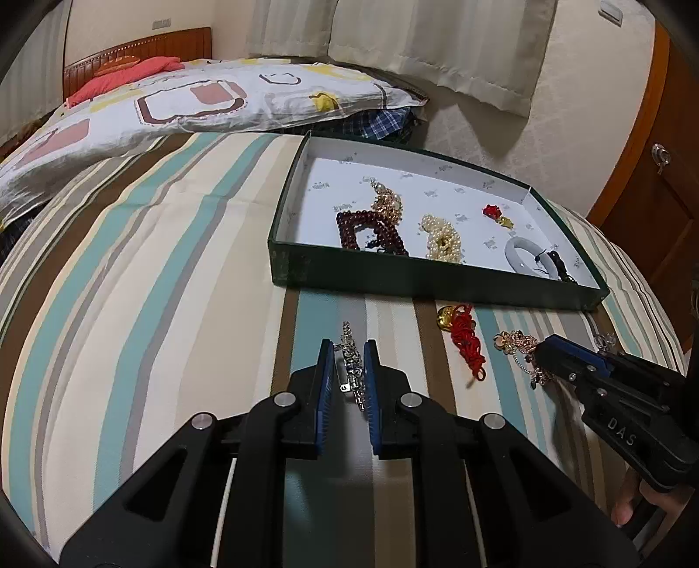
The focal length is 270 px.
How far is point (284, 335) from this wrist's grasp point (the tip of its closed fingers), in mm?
38

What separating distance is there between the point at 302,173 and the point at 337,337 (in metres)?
0.192

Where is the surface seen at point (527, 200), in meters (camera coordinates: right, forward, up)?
(0.271, 0.331, 0.124)

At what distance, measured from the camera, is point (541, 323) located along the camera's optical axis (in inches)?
7.28

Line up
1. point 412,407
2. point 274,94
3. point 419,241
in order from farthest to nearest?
point 274,94 → point 419,241 → point 412,407

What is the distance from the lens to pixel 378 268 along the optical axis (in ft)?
0.506

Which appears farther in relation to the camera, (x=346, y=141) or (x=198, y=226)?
(x=346, y=141)

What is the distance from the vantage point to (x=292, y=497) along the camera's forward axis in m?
0.088

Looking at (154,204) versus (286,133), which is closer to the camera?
(154,204)

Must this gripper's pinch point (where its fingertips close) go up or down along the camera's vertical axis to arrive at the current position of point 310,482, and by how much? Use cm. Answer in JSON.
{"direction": "down", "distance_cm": 5.4}

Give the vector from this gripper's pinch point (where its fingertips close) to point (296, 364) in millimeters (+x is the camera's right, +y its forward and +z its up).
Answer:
(-27, 3, -8)

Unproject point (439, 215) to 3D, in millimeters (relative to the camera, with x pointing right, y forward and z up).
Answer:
(93, 260, 69)

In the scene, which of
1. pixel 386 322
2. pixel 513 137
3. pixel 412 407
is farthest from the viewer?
pixel 513 137

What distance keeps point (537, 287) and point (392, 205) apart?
0.142 meters

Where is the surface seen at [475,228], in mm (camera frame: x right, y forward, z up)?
(134, 259, 56)

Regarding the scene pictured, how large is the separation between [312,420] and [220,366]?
8.0cm

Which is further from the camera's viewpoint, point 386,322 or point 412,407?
point 386,322

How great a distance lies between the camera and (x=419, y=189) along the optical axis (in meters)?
0.291

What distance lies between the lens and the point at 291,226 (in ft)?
0.669

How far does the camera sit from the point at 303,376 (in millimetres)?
86

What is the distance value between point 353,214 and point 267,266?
84 millimetres

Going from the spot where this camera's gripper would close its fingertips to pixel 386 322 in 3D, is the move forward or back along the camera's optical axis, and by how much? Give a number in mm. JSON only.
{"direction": "forward", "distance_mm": 31}

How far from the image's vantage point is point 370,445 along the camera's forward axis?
111 millimetres

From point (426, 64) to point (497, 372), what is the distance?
0.963 metres

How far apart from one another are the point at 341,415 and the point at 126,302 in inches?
5.96

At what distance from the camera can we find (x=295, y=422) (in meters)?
0.066

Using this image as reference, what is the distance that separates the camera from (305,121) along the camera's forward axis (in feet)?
1.890
